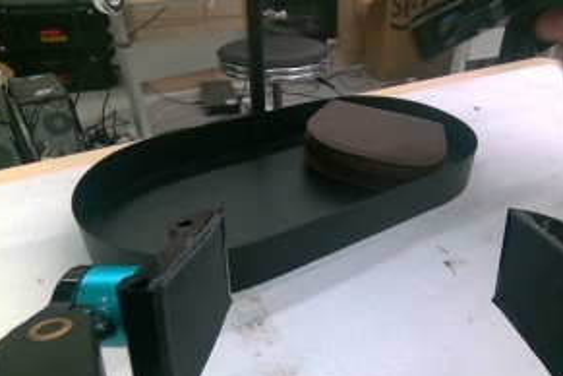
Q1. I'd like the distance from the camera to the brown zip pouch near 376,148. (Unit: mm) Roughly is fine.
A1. Roughly 312mm.

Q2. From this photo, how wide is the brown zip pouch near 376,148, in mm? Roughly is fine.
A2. Roughly 105mm.

